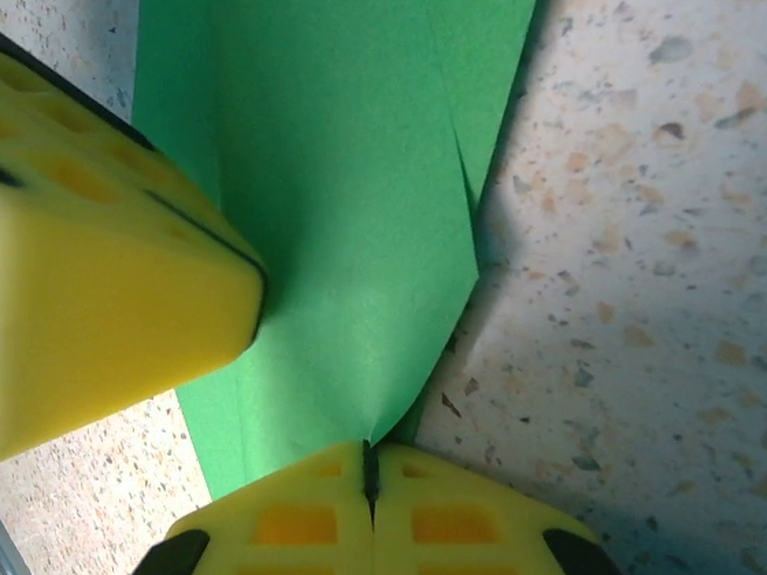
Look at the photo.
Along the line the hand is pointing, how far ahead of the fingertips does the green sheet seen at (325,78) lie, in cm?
1.9 centimetres.
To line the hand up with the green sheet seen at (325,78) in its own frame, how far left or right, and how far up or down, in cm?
0.8 centimetres to the left, 6.2 centimetres up.
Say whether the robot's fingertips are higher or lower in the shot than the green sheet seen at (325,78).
Lower.
